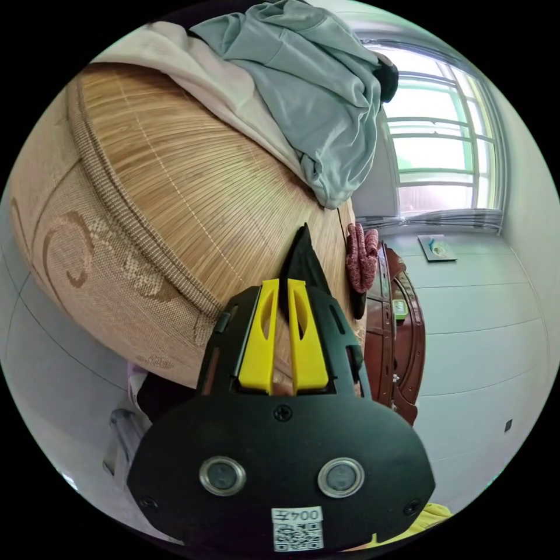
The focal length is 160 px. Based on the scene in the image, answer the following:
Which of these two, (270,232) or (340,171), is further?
(340,171)

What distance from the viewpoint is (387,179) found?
1.78 metres

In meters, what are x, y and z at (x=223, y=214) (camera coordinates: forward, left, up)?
(0.160, 0.062, 0.074)

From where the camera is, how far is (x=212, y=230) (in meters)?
0.15

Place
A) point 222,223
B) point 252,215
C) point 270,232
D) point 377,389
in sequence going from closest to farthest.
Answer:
1. point 222,223
2. point 252,215
3. point 270,232
4. point 377,389

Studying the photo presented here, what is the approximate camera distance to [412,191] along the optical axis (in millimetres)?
1842

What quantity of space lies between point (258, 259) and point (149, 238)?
5.39 inches

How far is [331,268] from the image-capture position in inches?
23.66

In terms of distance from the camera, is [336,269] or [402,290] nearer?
[336,269]

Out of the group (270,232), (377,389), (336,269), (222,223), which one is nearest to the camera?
(222,223)

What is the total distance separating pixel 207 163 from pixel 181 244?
0.10m

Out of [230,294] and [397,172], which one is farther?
[397,172]

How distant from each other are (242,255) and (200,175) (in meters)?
0.10

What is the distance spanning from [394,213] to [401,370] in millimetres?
2256

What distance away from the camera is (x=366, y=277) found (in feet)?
3.18

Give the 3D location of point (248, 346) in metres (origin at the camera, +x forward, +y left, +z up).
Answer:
(0.074, 0.016, -0.029)

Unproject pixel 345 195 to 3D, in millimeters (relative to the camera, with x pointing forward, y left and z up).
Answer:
(577, -257, 357)

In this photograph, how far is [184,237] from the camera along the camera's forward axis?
12.0 cm

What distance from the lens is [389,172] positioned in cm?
169.1

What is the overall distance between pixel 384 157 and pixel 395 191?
0.55m

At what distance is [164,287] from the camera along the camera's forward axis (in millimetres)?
109

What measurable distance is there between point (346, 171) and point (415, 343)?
166.8 cm

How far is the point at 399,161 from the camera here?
161.7 cm
